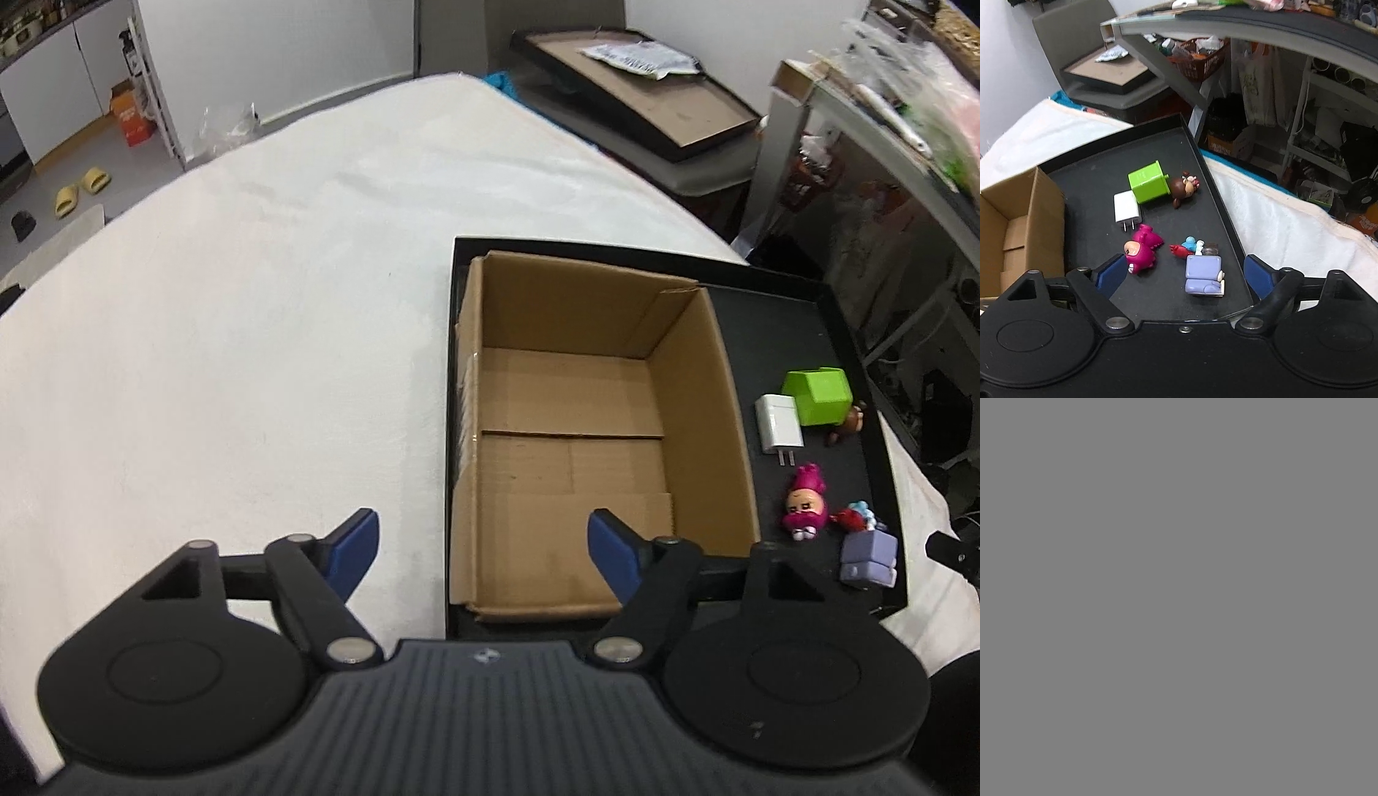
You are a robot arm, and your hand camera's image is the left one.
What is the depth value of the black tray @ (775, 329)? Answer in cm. Approx. 38.3cm.
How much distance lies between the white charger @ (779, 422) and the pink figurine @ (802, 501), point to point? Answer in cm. Approx. 7.0cm.
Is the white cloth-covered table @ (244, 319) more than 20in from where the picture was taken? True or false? False.
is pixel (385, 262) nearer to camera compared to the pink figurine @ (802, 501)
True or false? False.
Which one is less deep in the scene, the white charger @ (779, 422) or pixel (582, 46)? The white charger @ (779, 422).
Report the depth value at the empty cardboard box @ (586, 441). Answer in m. Approx. 0.313m.
